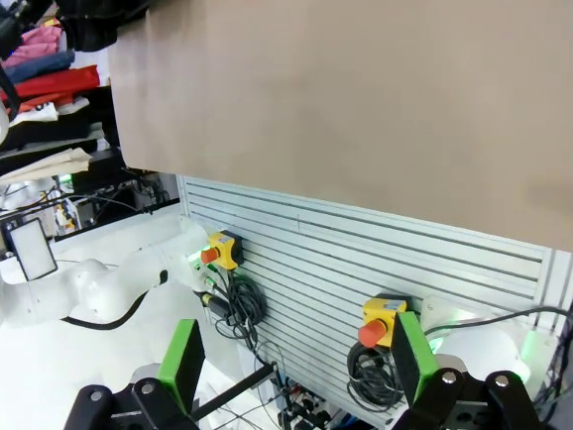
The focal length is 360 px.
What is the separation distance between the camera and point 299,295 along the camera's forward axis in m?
0.82

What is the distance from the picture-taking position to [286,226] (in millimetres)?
782

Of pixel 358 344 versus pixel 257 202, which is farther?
pixel 257 202

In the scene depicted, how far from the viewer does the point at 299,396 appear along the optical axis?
3.039 ft

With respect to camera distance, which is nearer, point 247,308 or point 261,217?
point 261,217

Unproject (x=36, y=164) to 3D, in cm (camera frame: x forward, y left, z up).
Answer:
(170.0, 142.9, 29.0)

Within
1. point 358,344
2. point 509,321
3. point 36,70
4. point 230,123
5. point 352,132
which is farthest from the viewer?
point 36,70

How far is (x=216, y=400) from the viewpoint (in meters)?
0.66

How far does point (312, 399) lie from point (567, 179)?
866 millimetres

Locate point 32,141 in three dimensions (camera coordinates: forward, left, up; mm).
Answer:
(1630, 1416, 416)

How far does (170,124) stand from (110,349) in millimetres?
917

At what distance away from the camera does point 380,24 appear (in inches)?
13.75

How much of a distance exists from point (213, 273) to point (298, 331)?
0.998 ft

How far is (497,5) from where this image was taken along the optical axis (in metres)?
0.25

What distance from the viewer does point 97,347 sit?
3.765ft

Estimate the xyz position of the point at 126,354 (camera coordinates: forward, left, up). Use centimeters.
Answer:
(121.2, 61.2, -52.8)

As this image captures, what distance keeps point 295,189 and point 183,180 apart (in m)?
0.63

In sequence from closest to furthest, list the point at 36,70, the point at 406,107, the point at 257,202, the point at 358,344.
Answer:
the point at 406,107 → the point at 358,344 → the point at 257,202 → the point at 36,70

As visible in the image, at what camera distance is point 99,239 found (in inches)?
45.01

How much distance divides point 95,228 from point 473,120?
1201 millimetres

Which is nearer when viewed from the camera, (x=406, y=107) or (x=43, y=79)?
(x=406, y=107)

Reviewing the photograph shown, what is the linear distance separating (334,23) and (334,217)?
1.216 feet

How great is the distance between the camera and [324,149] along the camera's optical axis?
0.47m
